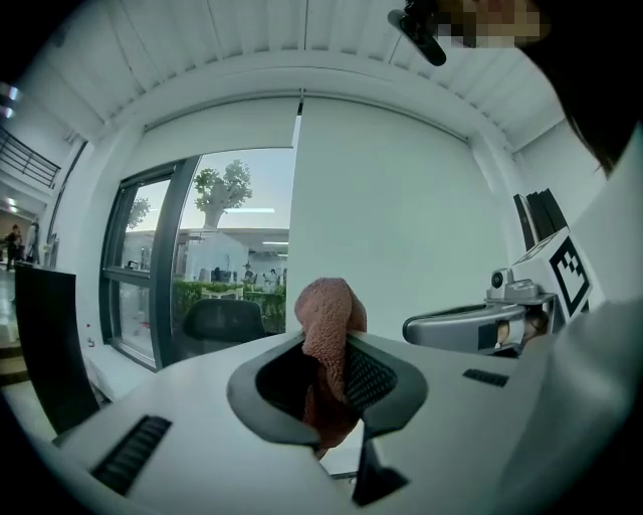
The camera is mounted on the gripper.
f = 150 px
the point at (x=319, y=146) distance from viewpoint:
81.1 cm.
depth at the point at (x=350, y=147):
82.7 cm.
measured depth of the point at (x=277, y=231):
80.1 cm.
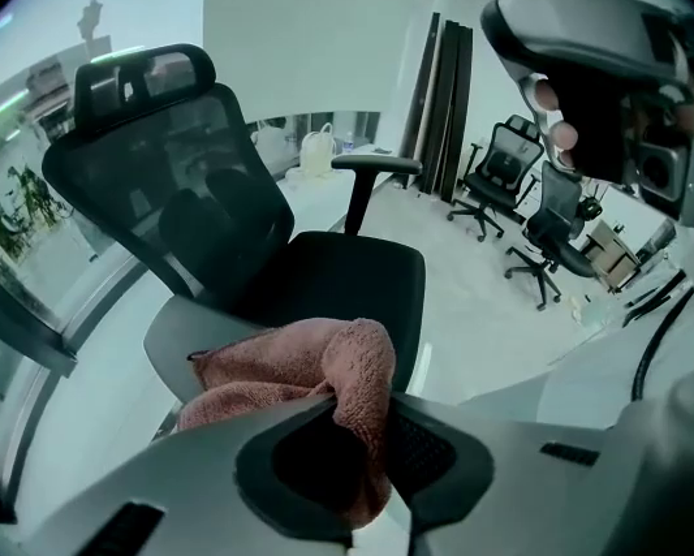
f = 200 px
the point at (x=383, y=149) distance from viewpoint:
182.2 cm.
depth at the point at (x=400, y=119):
166.4 cm.
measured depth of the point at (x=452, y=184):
196.5 cm.
